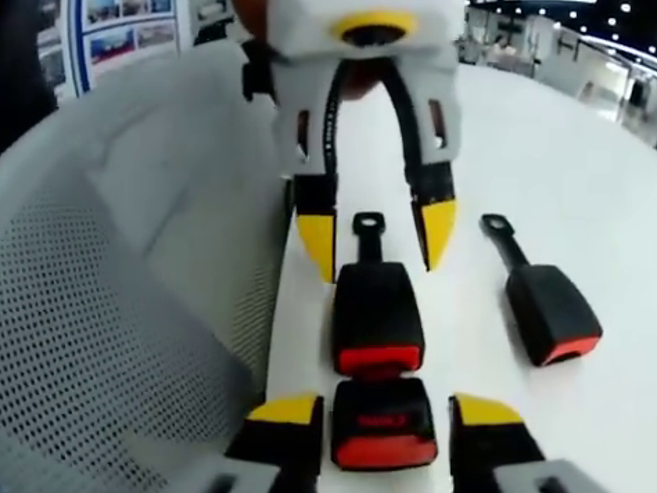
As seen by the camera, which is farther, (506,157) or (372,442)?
(506,157)

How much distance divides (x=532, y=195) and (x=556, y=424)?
0.26 m

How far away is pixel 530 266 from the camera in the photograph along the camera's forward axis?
0.579 ft

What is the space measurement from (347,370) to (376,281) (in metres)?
0.06

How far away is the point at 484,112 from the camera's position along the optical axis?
0.52 metres

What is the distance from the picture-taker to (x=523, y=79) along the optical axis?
1101 mm

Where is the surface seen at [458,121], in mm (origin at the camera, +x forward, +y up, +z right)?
(132, 67, 64)

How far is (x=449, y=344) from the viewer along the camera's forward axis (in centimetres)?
16.7

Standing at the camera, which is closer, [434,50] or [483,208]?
[434,50]

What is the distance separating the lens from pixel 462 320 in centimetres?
17.7

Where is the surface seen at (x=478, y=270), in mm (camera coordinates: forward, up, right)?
(208, -18, 117)

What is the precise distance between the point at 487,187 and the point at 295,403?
0.30 meters

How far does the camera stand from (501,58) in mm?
3579

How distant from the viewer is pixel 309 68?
121 mm

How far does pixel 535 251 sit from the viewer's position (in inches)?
8.49

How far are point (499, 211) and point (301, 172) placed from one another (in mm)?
219

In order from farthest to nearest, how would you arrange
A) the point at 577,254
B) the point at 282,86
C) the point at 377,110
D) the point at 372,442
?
the point at 377,110 → the point at 577,254 → the point at 282,86 → the point at 372,442

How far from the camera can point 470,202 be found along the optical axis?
27.4 centimetres

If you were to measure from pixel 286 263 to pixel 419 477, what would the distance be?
0.18m

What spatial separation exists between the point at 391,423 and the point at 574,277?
20.8 cm

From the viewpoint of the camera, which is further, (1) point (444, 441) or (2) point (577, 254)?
(2) point (577, 254)

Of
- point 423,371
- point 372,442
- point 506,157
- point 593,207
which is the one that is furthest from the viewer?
point 506,157

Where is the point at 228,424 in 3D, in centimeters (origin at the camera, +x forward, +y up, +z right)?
(14.2, -10.1, -6.3)
